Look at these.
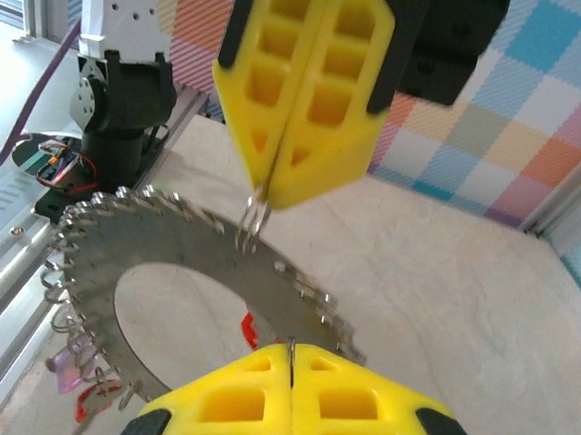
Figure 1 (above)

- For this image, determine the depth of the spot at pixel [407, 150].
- Around 756 mm.
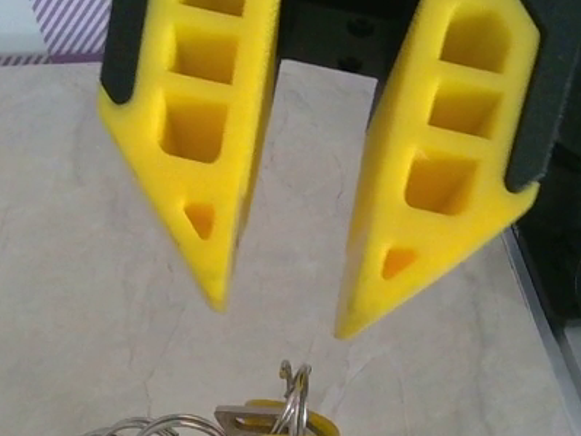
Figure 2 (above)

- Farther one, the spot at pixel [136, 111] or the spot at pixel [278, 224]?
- The spot at pixel [278, 224].
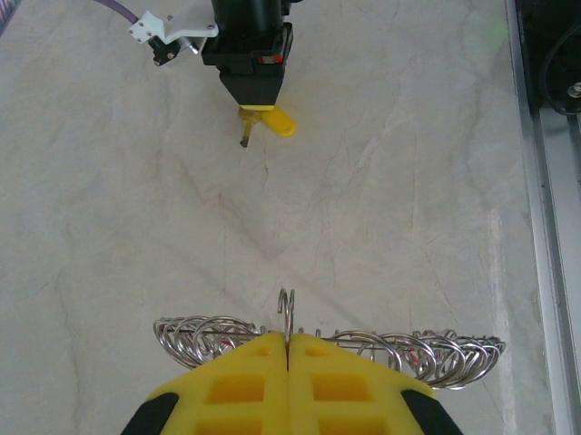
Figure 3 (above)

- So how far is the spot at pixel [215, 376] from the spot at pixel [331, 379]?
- Around 23 mm.
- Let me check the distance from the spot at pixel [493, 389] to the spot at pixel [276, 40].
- Around 309 mm.
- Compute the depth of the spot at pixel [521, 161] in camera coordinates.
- Around 315 mm.
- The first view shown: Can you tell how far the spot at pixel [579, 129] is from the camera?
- Around 708 mm.
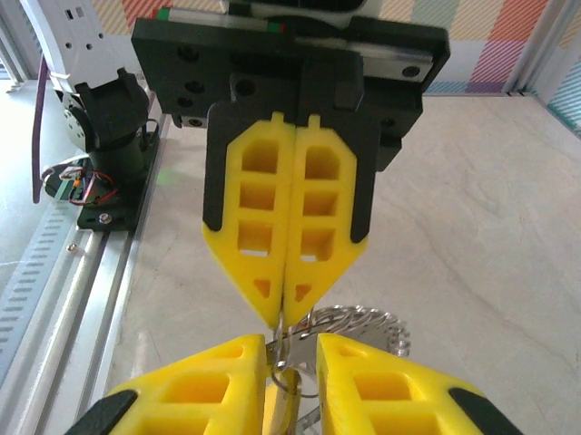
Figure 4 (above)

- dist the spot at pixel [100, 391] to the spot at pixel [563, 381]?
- Around 422 mm.
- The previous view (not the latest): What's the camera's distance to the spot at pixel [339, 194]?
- Around 336 mm.
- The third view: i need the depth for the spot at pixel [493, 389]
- Around 254 mm.
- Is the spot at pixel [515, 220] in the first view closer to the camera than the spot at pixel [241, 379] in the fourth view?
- No.
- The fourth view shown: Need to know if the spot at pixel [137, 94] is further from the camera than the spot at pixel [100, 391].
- Yes.
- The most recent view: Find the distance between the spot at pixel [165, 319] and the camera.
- Around 357 mm.
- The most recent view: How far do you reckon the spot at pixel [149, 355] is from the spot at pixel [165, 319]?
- Around 38 mm.
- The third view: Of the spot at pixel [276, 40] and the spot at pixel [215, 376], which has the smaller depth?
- The spot at pixel [215, 376].
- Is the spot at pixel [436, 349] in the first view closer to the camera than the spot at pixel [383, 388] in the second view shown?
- No.
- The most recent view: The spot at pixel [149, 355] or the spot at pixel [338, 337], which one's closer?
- The spot at pixel [338, 337].
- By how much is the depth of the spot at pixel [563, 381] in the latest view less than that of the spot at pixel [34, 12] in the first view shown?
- 293 mm.
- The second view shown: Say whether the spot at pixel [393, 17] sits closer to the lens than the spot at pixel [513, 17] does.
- No.
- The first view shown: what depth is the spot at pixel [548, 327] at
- Around 543 mm.
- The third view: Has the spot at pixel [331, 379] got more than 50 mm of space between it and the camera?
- Yes.
